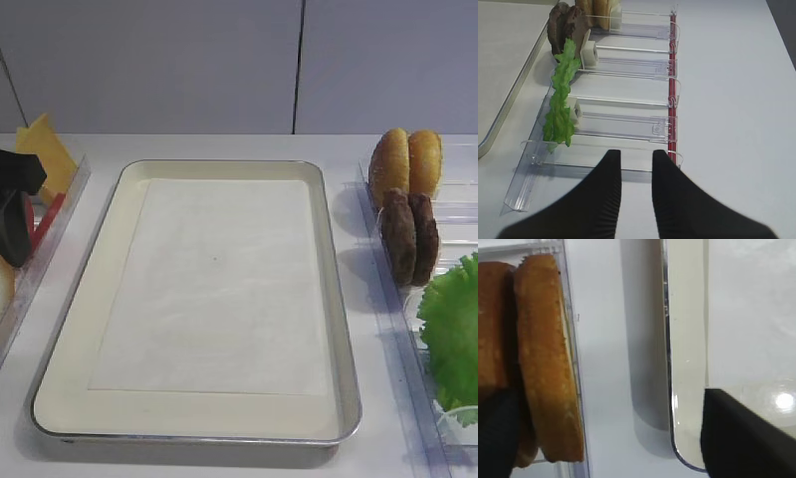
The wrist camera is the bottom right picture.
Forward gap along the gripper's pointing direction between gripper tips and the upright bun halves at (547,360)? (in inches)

0.5

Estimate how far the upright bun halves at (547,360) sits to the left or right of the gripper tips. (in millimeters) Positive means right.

-23

